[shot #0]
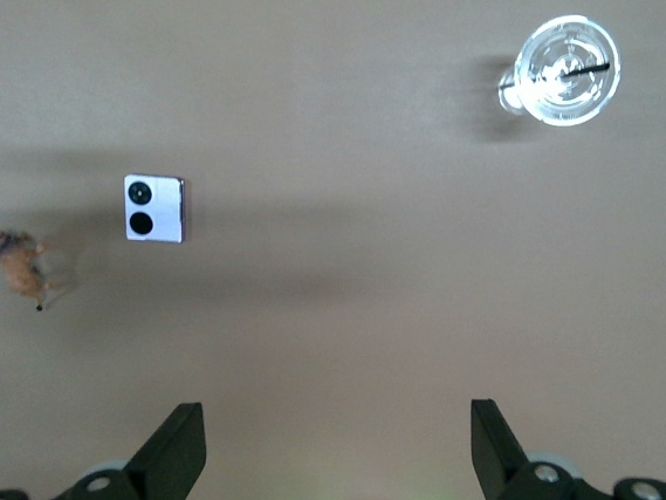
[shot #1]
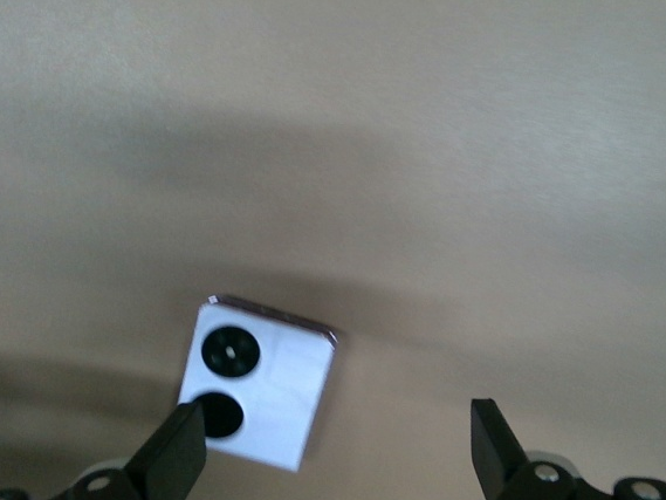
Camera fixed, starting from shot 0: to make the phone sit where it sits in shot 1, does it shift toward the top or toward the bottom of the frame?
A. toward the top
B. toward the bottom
B.
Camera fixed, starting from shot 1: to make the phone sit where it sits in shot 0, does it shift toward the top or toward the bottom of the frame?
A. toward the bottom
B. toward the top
B.
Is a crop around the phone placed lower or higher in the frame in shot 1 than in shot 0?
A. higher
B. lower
B.
